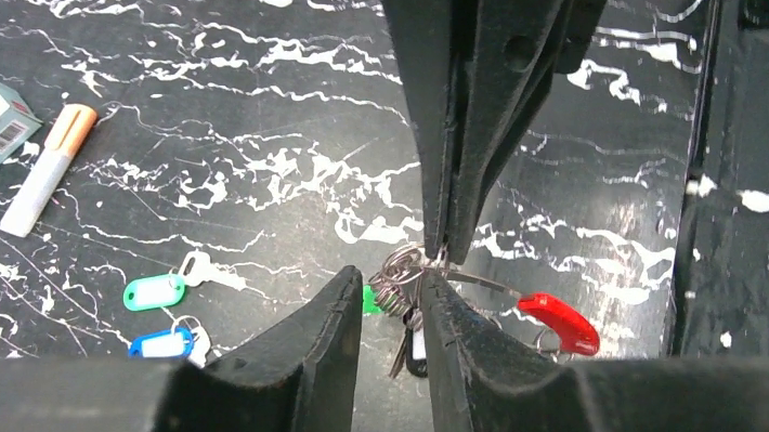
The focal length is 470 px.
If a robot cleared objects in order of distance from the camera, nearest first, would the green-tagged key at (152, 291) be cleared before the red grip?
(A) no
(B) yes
(A)
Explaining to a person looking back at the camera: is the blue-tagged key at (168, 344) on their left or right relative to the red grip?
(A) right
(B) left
(A)
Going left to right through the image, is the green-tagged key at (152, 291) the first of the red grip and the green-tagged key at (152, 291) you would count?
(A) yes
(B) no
(A)
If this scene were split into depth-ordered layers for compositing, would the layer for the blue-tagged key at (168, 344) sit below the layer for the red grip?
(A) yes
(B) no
(A)
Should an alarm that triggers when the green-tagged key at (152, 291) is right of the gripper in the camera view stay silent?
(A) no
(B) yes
(B)
